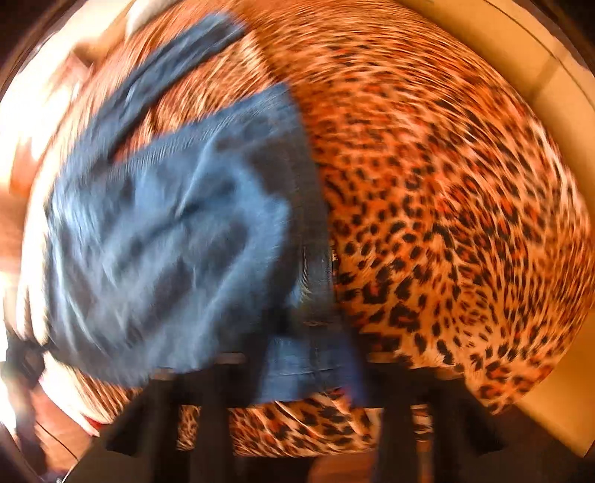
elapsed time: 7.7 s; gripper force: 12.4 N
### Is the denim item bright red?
No, it's blue.

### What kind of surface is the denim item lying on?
Leopard-print fabric

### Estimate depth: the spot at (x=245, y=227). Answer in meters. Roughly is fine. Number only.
0.13

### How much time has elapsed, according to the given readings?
The elapsed time is 7.7 seconds.

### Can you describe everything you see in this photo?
A blue denim garment is spread out on a leopard-print fabric surface, with a long, narrow piece of it stretching toward the upper left. The dark, blurry fingers of a gripper reach in from the bottom edge. Tan and brown areas show around the edges of the wide-angle view.

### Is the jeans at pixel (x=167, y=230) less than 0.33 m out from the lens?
Yes.

